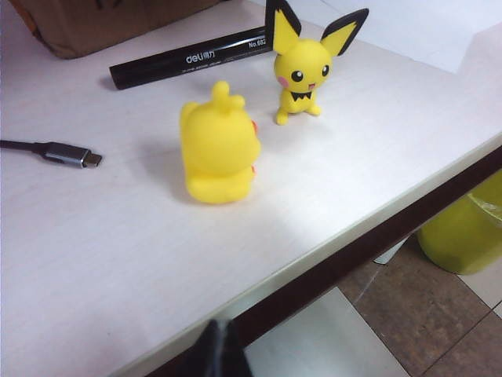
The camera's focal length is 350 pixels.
In the gripper's own frame, what is the left/right and up/down move toward the black marker @ (189, 57) (cm)?
Answer: 4.0 cm to the left; 3.9 cm up
Estimate the distance from the camera to the black marker @ (189, 57). Give it in cm.
Answer: 24.9 cm
